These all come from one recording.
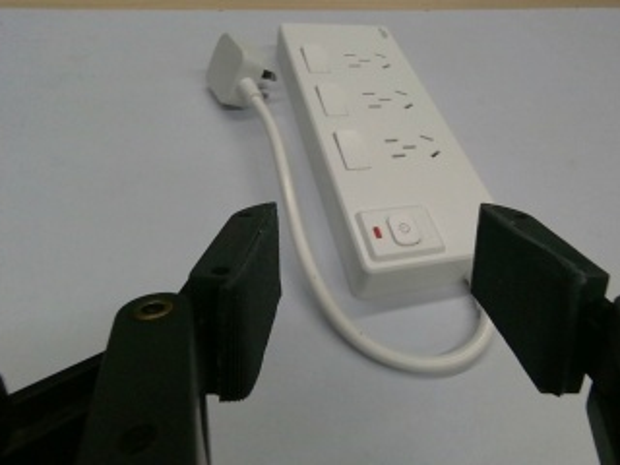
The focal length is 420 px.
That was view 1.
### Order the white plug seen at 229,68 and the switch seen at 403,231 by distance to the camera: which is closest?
The switch.

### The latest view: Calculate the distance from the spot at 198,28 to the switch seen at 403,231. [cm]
About 24.5 cm.

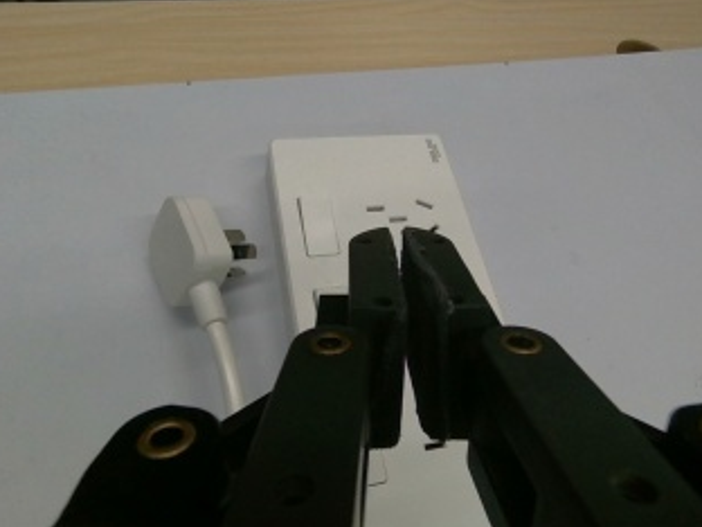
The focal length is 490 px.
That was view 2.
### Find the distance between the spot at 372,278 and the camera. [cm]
About 8.7 cm.

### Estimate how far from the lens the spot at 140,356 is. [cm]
About 19.5 cm.

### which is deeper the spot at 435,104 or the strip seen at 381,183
The spot at 435,104.

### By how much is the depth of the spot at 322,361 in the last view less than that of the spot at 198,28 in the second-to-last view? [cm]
26.3 cm.

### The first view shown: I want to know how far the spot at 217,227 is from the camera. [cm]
About 22.2 cm.

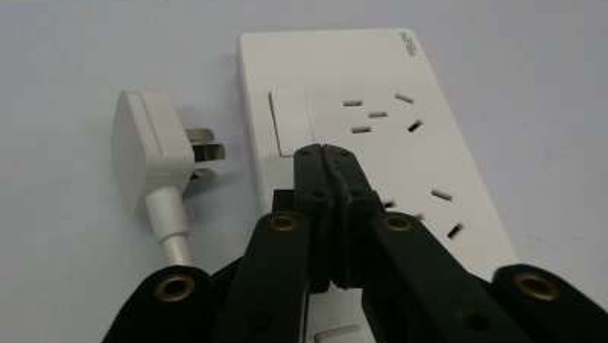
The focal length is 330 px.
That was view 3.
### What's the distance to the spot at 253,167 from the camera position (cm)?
About 12.5 cm.

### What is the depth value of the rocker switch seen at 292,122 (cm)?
About 12.6 cm.

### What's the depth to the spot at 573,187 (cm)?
About 16.2 cm.

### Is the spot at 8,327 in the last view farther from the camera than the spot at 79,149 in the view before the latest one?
No.

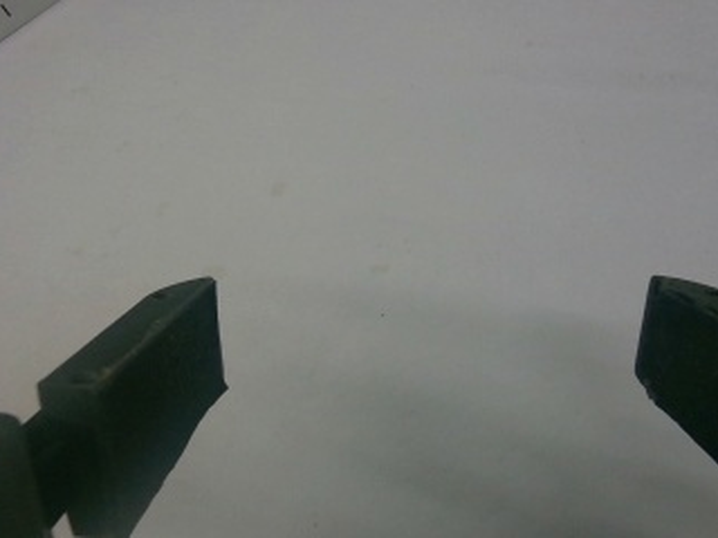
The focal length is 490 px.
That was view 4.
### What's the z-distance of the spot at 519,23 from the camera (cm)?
About 23.8 cm.

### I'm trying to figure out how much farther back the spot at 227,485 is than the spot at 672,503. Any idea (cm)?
About 2.2 cm.

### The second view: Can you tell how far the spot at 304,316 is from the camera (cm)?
About 18.8 cm.

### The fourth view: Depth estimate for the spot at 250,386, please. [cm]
About 14.4 cm.

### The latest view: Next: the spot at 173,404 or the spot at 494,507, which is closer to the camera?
The spot at 173,404.

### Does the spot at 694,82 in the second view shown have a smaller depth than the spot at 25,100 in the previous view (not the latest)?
No.

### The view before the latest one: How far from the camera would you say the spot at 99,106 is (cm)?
About 14.5 cm.

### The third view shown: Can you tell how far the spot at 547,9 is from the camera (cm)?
About 22.3 cm.

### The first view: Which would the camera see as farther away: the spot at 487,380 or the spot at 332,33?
The spot at 332,33.

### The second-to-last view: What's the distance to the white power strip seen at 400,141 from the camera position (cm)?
About 13.0 cm.

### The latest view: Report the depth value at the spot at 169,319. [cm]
About 7.7 cm.

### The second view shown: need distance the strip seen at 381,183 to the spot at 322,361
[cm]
About 16.3 cm.

